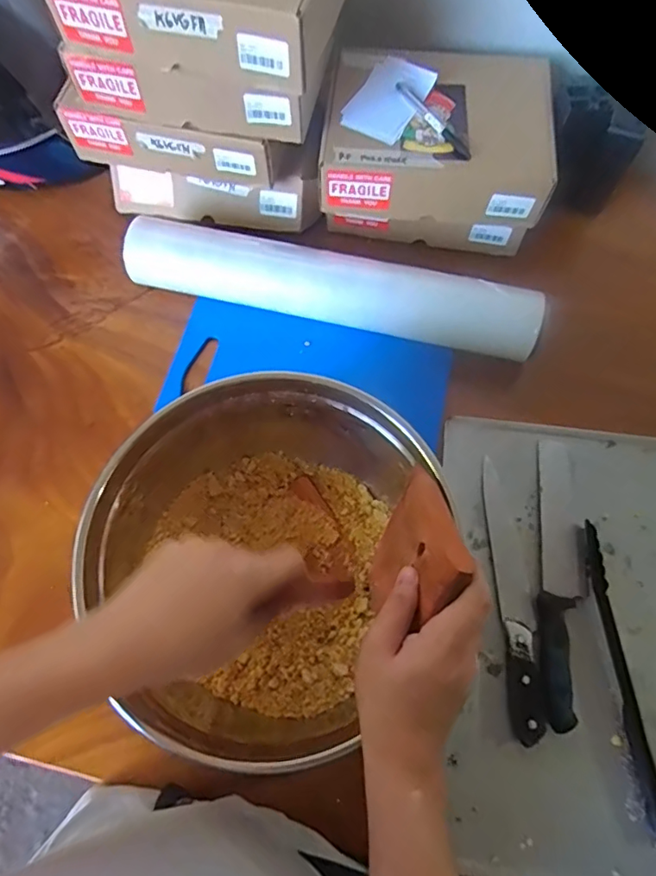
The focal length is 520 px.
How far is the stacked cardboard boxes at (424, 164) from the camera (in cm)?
67.1
